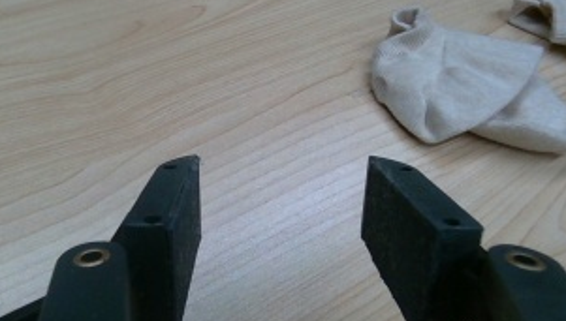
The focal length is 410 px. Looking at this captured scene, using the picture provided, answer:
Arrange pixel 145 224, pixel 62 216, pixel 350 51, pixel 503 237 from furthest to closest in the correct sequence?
pixel 350 51
pixel 503 237
pixel 62 216
pixel 145 224

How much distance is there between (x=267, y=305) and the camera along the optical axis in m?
0.152

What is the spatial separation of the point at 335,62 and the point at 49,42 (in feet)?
0.552

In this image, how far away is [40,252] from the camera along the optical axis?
0.152 meters

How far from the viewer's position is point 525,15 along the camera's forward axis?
0.982 ft

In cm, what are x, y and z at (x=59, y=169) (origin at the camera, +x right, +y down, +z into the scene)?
(-10.1, 0.4, 17.6)

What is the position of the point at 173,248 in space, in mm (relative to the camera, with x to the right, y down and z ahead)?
(-20, 16, 73)

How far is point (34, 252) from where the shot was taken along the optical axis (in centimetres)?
15.1

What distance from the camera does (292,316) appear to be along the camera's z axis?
151 millimetres

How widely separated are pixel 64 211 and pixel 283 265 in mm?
94

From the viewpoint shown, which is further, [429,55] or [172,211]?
[429,55]

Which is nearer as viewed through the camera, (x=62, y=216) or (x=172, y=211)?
(x=172, y=211)

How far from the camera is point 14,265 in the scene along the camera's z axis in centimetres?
14.7

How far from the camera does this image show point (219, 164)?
0.189 metres

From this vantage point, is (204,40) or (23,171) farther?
(204,40)

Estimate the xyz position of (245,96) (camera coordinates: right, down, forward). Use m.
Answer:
(-0.021, -0.034, 0.219)

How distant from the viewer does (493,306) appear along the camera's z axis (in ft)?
0.214

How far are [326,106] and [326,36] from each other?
63mm

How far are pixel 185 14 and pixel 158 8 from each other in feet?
0.060

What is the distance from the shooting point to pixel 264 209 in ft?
0.582

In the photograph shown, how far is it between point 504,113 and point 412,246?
165 millimetres

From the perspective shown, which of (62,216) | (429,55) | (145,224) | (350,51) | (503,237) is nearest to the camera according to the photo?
(145,224)
